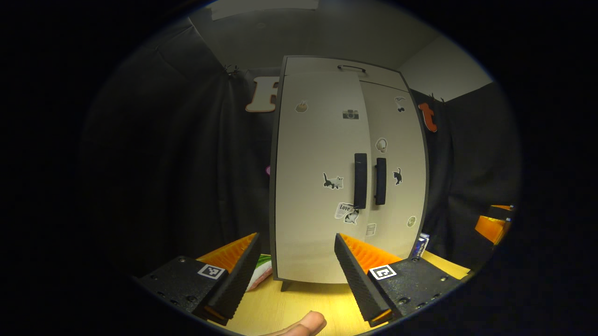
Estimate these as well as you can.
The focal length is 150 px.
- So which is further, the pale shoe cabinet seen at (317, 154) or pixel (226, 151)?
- pixel (226, 151)
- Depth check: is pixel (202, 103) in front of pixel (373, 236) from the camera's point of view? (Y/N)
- N
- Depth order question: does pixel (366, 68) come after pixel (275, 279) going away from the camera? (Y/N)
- Y
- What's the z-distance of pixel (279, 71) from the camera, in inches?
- about 29 inches
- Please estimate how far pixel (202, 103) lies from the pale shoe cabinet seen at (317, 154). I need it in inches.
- about 26 inches
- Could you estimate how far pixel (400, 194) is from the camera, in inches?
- about 15 inches
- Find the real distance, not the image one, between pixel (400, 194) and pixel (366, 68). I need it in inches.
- about 22 inches
